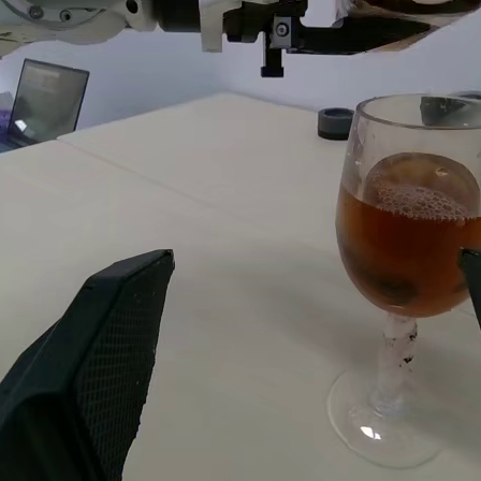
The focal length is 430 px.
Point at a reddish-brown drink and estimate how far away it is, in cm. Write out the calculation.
Location: (402, 234)
Edge pixels: (359, 289), (469, 172)
Apparent size = sqrt((469 - 359)^2 + (289 - 172)^2) = 161 px
True size: about 6.4 cm
Depth = focal length * true size / apparent size = 430 * 6.4 / 161 = 17.1 cm
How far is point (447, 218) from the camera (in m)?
0.153
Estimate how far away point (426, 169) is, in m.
0.154
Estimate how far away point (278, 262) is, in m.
0.364
